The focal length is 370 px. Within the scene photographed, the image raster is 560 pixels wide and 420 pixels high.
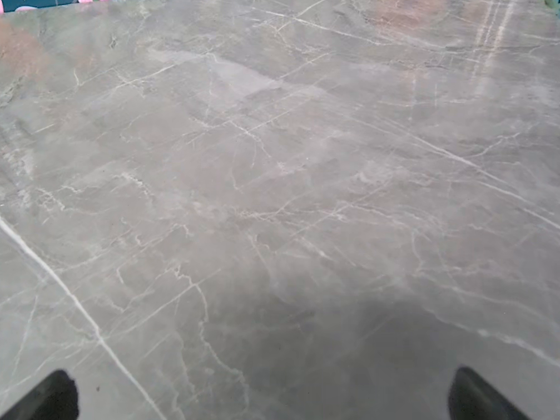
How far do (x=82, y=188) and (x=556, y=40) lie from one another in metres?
0.375

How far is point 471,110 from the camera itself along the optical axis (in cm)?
26.6

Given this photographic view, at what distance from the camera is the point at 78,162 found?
0.803 feet

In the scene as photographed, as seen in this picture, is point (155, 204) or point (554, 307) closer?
point (554, 307)

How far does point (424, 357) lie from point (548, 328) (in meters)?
0.057

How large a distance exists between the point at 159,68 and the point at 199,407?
24.8cm

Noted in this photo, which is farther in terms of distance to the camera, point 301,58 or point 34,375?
point 301,58

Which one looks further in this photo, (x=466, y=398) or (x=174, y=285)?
(x=174, y=285)

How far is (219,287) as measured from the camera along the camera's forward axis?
0.194 meters

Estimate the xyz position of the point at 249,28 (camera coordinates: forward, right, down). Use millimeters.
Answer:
(337, -29, -159)

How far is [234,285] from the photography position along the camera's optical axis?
19.4 cm

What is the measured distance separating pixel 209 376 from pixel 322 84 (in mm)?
206

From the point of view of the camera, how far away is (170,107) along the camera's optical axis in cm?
27.5

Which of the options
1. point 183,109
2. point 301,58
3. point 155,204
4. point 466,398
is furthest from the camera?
point 301,58

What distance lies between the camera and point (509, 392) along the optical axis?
0.168m

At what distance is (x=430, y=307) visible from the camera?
188mm

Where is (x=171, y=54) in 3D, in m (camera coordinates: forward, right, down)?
(0.316, -0.097, -0.129)

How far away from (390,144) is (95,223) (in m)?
0.191

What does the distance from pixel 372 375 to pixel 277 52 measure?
24.1 centimetres

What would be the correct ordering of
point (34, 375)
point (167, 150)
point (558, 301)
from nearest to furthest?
point (34, 375), point (558, 301), point (167, 150)

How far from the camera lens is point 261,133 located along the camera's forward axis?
0.256 meters

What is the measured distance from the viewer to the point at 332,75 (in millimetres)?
292

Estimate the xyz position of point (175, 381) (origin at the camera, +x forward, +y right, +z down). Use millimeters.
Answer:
(169, -47, 71)
